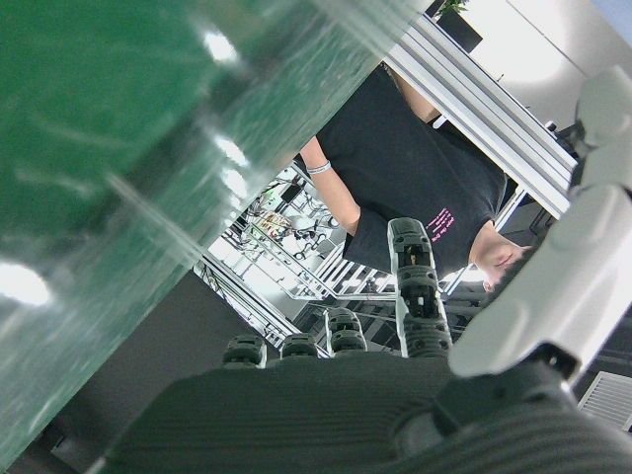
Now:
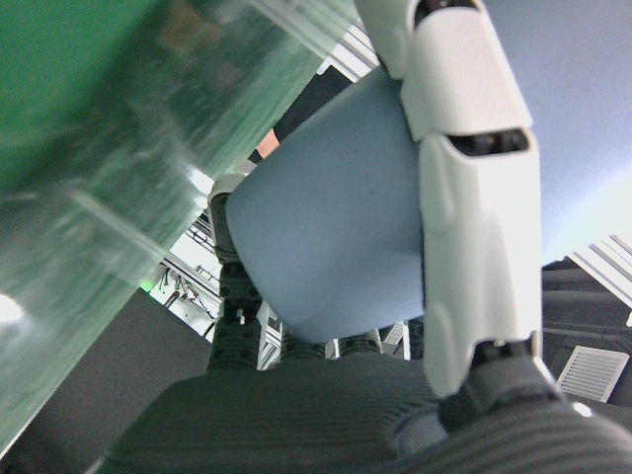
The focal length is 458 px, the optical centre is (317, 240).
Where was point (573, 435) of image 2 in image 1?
on the gripper
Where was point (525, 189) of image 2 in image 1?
out of view
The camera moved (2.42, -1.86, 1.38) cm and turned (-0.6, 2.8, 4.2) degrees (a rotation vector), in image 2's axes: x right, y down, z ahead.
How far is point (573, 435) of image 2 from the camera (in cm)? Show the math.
In image 1: it moves with the camera, so can't triangulate
Depth by eye ~ 6.6 cm
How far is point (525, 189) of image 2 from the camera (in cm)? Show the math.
In image 1: out of view, so can't triangulate
Depth by eye ~ 7.4 cm
